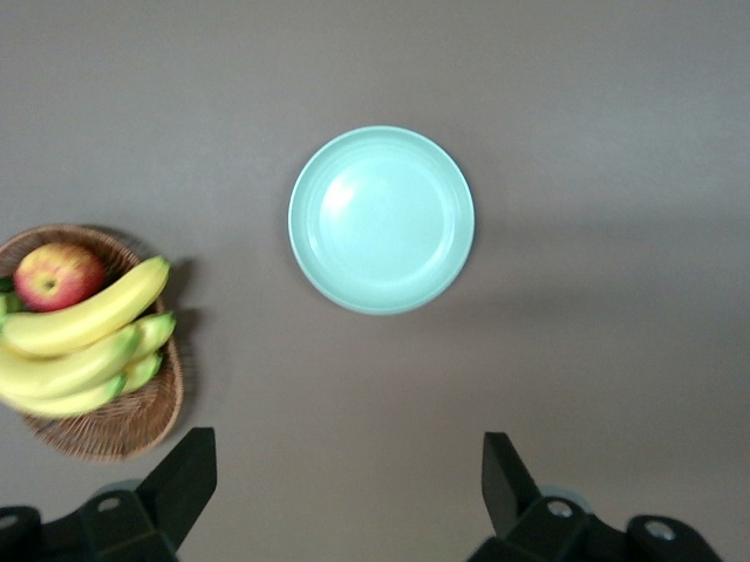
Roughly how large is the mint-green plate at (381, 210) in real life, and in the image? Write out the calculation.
Real span ≈ 20.1 cm
Edges: (381, 127), (381, 314)
Span in the image = 314 - 127 = 187 px
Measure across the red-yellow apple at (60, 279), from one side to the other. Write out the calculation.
Real span ≈ 6.6 cm
Edges: (43, 245), (72, 304)
Span in the image = √((72 - 43)² + (304 - 245)²) = 66 px
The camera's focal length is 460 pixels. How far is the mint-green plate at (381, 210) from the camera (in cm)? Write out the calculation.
Depth = focal length · real span / span in the image = 460 · 20.1 / 187 = 49.4 cm
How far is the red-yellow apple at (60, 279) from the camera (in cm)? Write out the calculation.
Depth = focal length · real span / span in the image = 460 · 6.6 / 66 = 46.0 cm
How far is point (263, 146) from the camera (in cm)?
49.7
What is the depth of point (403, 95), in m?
0.49
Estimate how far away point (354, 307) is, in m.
0.51
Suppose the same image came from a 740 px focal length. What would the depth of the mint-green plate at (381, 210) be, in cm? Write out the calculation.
Depth = focal length · real span / span in the image = 740 · 20.1 / 187 = 79.5 cm
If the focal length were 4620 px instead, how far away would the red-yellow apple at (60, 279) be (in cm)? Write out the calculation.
Depth = focal length · real span / span in the image = 4620 · 6.6 / 66 = 462.0 cm
